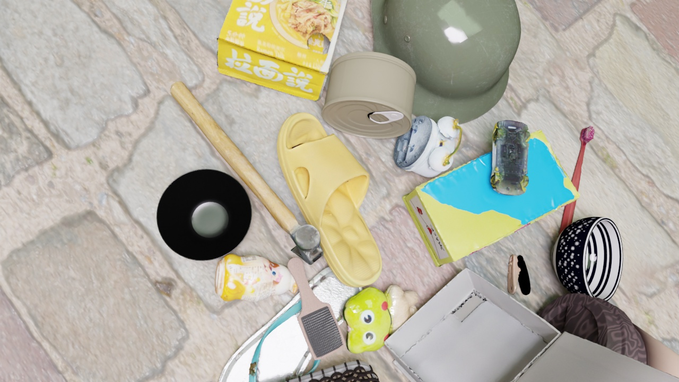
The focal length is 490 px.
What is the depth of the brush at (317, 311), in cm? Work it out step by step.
Edges: (292, 257), (330, 353)
Real span across the view: about 13.6 cm
Span in the image = sqrt((330 - 292)^2 + (353 - 257)^2) = 103 px
Distance = focal length * real span / span in the image = 490 * 13.6 / 103 = 64.7 cm
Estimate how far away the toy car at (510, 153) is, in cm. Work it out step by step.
Edges: (511, 120), (509, 195)
Real span across the view: about 10.3 cm
Span in the image = sqrt((511 - 509)^2 + (195 - 120)^2) = 75 px
Distance = focal length * real span / span in the image = 490 * 10.3 / 75 = 67.3 cm
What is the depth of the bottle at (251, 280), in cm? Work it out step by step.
Edges: (215, 281), (295, 281)
Real span across the view: about 10.8 cm
Span in the image = 295 - 215 = 80 px
Distance = focal length * real span / span in the image = 490 * 10.8 / 80 = 66.2 cm
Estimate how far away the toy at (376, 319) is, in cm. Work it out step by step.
Edges: (343, 310), (416, 309)
Real span across the view: about 10.1 cm
Span in the image = sqrt((416 - 343)^2 + (310 - 309)^2) = 73 px
Distance = focal length * real span / span in the image = 490 * 10.1 / 73 = 67.8 cm
